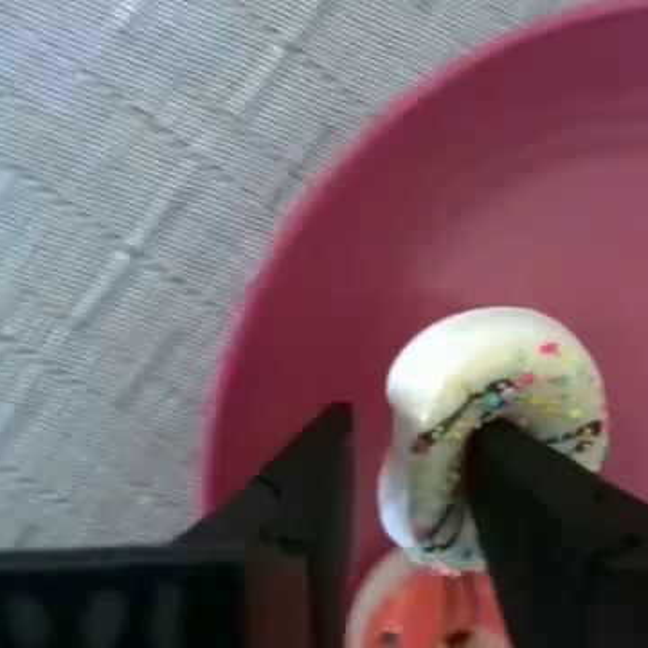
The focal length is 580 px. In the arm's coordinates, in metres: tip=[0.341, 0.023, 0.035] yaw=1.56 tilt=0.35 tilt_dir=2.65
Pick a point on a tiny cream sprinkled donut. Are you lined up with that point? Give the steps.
Tiny cream sprinkled donut: at (497, 362)
Going straight down, the gripper lands at: (419, 431)
Error right in the picture ≈ 0.009 m
Error up in the picture ≈ 0.014 m
Picture right, in the arm's axes = (cos(yaw), sin(yaw)) = (cos(1.56), sin(1.56)) = (0.011, 1.000)
Picture up, in the arm's axes = (-sin(yaw), cos(yaw)) = (-1.000, 0.011)
Move = error right * picture right + error up * picture up = 0.009 * (0.011, 1.000) + 0.014 * (-1.000, 0.011) = (-0.014, 0.009) m
Target = tip + move = (0.341, 0.023) + (-0.014, 0.009) = (0.327, 0.032) m
Distance to move = sqrt((-0.014)^2 + 0.009^2) = 0.017 m
Lined up (within 0.02 m)? 0.017 < 0.02, so yes
